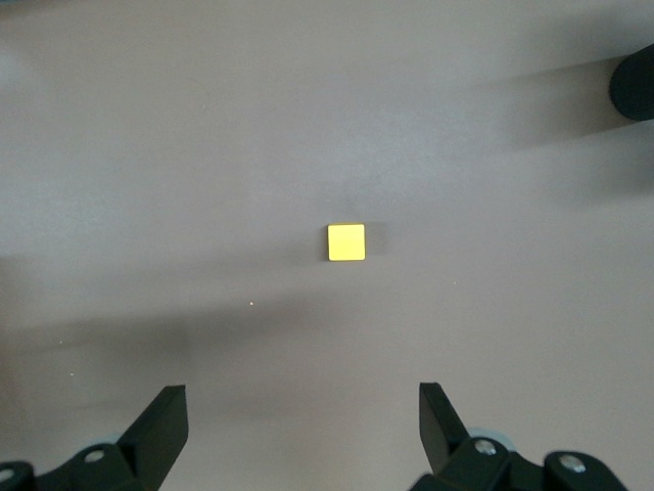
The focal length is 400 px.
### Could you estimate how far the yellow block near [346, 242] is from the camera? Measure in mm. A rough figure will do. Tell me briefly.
The yellow block near [346, 242] has a depth from the camera of 562 mm.

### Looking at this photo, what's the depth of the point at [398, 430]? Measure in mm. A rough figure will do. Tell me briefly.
Looking through the camera, the point at [398, 430] is about 638 mm away.

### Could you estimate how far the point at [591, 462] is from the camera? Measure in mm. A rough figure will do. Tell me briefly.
The point at [591, 462] appears at a camera distance of 95 mm.

